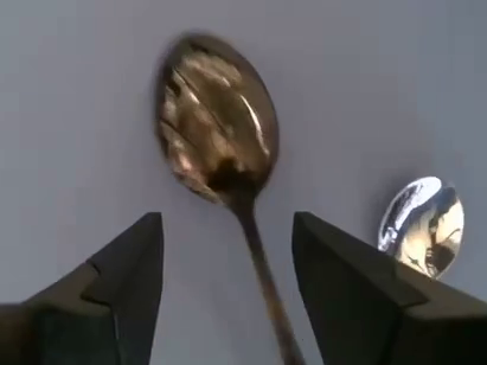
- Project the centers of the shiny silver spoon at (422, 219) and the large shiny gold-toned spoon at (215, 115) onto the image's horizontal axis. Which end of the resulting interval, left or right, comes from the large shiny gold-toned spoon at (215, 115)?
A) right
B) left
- B)
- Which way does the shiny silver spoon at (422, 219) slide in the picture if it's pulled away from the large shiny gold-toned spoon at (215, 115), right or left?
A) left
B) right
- B)
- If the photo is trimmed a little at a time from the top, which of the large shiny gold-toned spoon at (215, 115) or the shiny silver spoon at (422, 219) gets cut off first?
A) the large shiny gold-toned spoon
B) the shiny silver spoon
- A)
